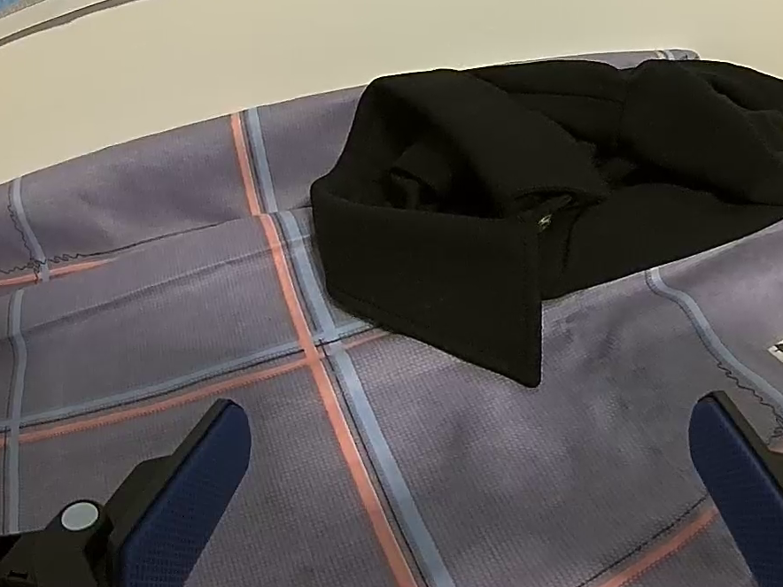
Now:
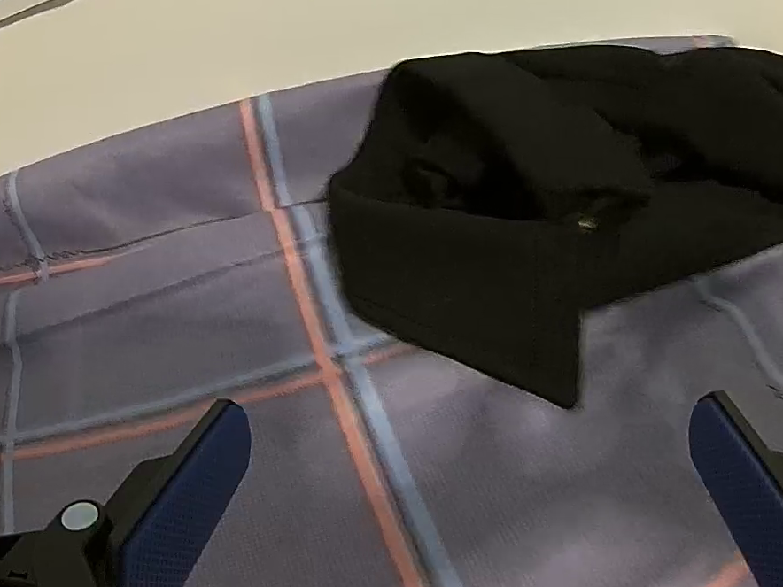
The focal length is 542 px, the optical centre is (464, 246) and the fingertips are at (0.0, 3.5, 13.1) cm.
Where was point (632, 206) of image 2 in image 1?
[585, 205]
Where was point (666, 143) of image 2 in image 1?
[621, 150]
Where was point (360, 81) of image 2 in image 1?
[341, 97]
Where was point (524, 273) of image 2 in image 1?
[486, 264]
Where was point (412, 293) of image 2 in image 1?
[388, 286]
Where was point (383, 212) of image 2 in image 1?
[362, 214]
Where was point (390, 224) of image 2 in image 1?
[367, 224]
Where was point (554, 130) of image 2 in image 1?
[514, 139]
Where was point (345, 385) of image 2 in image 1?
[328, 368]
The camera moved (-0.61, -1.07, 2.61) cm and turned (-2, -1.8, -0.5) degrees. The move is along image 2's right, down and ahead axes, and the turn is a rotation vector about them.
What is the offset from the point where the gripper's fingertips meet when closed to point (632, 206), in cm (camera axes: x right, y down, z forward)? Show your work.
In image 1: (585, 205)
Lens distortion: too large to triangulate
Depth by eye: about 25.9 cm
Right of the camera: about 8.3 cm
Down from the camera: about -2.0 cm
From the fingertips = (right, down, depth) - fingertips = (8.3, -2.0, 25.9) - (0.0, 3.5, 13.1) = (8.3, -5.5, 12.8) cm
Is that point where the fingertips would close? no
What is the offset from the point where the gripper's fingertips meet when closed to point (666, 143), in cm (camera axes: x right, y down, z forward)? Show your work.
In image 1: (621, 150)
Lens distortion: too large to triangulate
Depth by eye: about 30.9 cm
Right of the camera: about 12.3 cm
Down from the camera: about -6.3 cm
From the fingertips = (right, down, depth) - fingertips = (12.3, -6.3, 30.9) - (0.0, 3.5, 13.1) = (12.3, -9.8, 17.8) cm
Is that point where the fingertips would close? no
